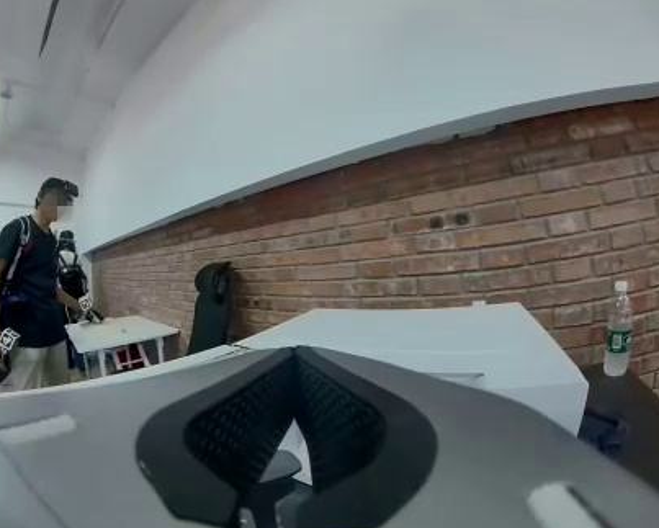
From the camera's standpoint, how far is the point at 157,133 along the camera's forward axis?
1235mm

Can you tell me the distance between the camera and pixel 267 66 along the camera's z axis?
76.2cm

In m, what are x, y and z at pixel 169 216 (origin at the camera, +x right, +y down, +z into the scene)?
(-0.881, -0.244, 1.171)

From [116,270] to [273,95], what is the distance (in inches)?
102.08

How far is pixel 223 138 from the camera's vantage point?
0.903 m

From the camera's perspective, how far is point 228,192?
90.2 cm

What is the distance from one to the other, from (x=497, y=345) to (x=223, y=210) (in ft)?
3.844

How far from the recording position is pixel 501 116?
0.491 meters

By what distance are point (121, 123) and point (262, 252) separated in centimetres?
232.2

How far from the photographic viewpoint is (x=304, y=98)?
2.286ft

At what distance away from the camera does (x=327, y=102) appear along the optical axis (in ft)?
2.168

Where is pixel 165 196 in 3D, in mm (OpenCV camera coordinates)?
(-918, -360, 1170)

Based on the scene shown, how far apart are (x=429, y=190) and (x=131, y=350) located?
6.005ft

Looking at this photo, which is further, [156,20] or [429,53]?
[156,20]

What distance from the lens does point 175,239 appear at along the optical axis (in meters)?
1.377

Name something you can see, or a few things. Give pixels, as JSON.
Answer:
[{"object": "person", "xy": [31, 280]}]

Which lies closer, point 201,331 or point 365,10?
point 365,10
